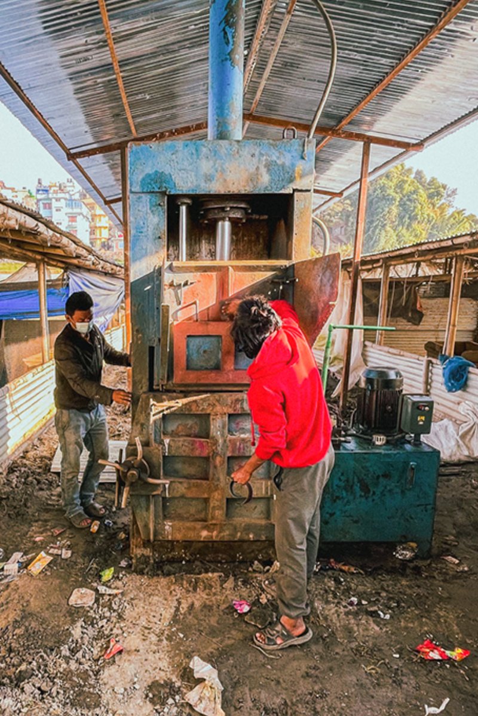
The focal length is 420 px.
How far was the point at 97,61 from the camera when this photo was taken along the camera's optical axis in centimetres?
397

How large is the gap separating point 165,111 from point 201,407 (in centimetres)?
444

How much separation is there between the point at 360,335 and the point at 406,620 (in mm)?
7682

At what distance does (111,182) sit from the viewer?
768cm

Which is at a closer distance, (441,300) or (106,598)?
(106,598)

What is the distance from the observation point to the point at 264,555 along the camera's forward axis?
3.08 m

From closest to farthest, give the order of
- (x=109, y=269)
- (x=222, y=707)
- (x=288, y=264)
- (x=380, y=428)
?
1. (x=222, y=707)
2. (x=288, y=264)
3. (x=380, y=428)
4. (x=109, y=269)

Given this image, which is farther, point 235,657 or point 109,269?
point 109,269

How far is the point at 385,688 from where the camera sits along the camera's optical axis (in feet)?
7.16

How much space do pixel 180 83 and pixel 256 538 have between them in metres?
4.83

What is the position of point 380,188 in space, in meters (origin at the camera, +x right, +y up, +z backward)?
(11.49, 13.72, -34.16)

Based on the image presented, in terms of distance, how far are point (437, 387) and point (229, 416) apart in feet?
18.2

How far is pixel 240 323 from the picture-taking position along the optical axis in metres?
2.26

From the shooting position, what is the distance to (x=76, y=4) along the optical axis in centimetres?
318

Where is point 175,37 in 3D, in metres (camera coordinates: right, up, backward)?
(-0.59, 2.98, -3.93)

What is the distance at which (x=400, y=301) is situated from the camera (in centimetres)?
1082

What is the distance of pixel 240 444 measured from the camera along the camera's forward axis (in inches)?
113

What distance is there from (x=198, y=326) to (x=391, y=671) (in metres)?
2.22

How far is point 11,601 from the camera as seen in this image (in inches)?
108

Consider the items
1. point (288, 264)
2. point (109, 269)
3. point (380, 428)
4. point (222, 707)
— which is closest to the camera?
point (222, 707)

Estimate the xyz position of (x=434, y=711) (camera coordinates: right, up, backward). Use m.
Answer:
(0.96, -1.73, -2.06)

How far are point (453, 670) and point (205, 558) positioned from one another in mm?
1624

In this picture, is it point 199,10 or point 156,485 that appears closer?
point 156,485
